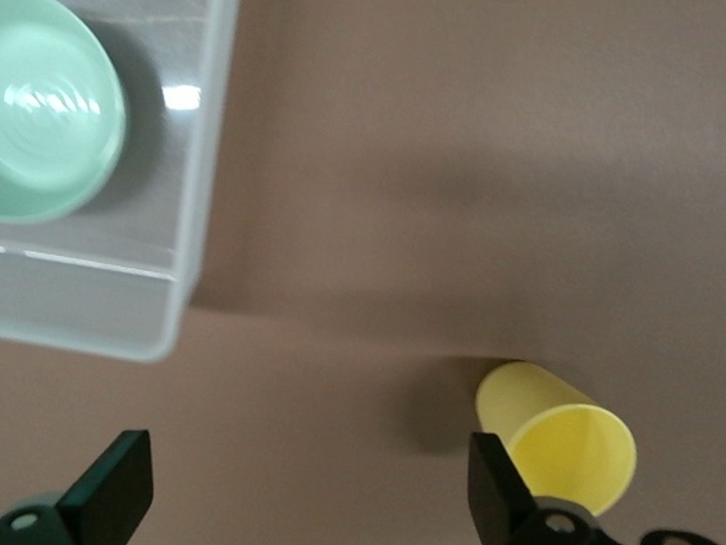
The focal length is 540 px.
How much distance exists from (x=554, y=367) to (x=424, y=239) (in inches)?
5.16

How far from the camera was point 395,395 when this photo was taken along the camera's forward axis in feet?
1.23

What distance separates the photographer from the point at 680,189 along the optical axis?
355 mm

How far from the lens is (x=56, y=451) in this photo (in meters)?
0.36

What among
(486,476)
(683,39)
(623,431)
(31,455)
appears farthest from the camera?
(31,455)

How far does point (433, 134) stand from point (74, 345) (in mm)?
231

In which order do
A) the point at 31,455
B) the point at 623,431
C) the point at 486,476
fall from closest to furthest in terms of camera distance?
the point at 486,476, the point at 623,431, the point at 31,455

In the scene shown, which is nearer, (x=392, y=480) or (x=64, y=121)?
(x=64, y=121)

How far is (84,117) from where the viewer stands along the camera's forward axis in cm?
31.1

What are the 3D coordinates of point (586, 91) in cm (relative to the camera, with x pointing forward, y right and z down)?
(33.4, 13.8, -11.2)

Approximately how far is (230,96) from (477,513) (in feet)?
0.87

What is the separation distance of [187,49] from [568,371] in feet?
1.07

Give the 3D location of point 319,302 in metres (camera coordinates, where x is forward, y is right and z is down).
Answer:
(0.353, -0.029, 0.019)

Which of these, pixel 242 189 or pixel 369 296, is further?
pixel 369 296

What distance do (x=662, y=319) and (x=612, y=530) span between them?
0.559 ft

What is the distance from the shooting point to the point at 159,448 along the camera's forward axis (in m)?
0.37

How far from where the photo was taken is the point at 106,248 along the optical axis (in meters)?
0.33

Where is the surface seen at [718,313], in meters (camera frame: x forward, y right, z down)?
(0.380, 0.246, 0.028)

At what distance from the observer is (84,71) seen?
11.95 inches

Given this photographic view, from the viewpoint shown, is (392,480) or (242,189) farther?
(392,480)

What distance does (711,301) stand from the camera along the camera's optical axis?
0.38 m

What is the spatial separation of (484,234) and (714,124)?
0.16m

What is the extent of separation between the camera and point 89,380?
13.94 inches
